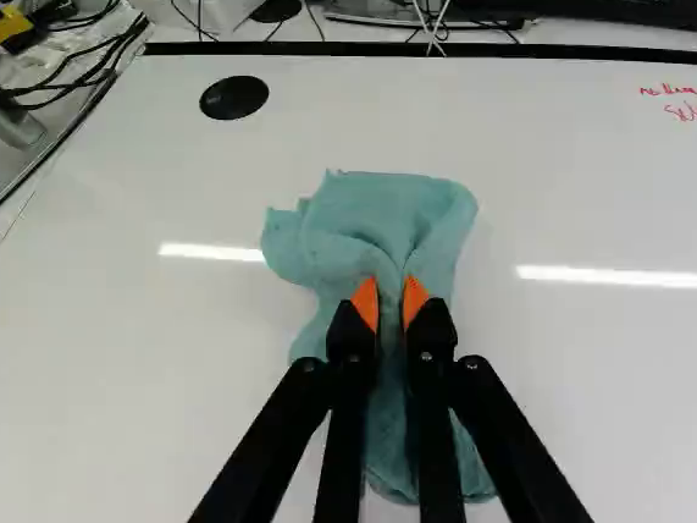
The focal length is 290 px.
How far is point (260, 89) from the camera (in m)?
0.391
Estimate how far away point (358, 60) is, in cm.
41.9
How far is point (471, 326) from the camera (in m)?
0.242
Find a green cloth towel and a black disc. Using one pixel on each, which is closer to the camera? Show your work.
Green cloth towel: at (386, 226), depth: about 21.7 cm
Black disc: at (234, 98), depth: about 38.2 cm
Depths: 21.7 < 38.2
Closer: green cloth towel
